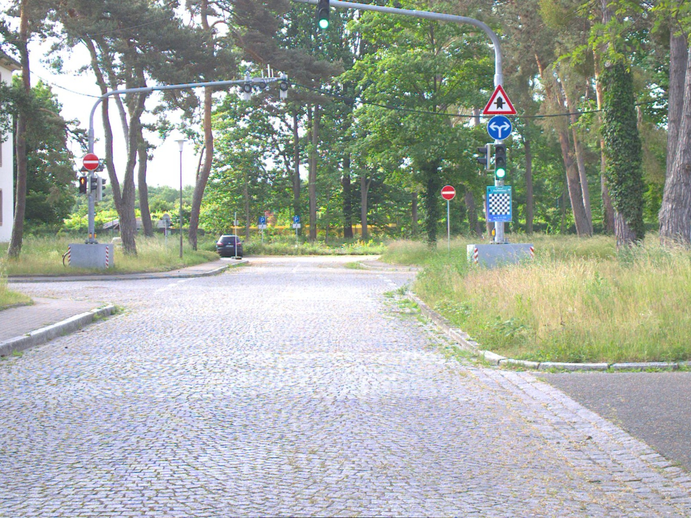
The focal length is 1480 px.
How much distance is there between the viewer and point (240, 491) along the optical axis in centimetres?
853

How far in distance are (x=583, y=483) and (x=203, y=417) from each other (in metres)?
3.61

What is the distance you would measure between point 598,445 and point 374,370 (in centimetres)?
523

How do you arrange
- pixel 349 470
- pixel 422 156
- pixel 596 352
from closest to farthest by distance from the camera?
pixel 349 470, pixel 596 352, pixel 422 156

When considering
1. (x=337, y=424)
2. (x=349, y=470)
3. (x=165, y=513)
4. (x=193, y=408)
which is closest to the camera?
(x=165, y=513)

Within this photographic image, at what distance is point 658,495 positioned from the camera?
29.1ft

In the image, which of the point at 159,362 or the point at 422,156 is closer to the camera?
the point at 159,362

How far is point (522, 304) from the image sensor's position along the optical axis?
19.9 m

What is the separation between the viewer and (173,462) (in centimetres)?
954

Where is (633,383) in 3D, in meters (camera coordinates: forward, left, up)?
(14.88, -2.89, -1.24)

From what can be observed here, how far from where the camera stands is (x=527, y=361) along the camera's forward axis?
56.6 ft

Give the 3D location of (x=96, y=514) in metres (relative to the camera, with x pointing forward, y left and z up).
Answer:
(7.85, 1.32, -1.35)

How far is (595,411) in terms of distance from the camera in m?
12.8

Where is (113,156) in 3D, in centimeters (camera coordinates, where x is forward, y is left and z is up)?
(5236, 822, 362)

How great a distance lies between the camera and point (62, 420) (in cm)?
1183

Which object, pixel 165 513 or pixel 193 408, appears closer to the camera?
pixel 165 513

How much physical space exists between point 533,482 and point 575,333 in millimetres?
8299

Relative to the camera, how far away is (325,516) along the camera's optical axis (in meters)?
7.79

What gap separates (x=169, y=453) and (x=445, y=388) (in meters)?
4.60

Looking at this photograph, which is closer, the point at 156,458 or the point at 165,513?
the point at 165,513

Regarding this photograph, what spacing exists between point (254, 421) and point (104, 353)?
24.8 feet

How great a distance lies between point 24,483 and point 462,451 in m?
3.00

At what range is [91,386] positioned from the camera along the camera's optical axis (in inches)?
567
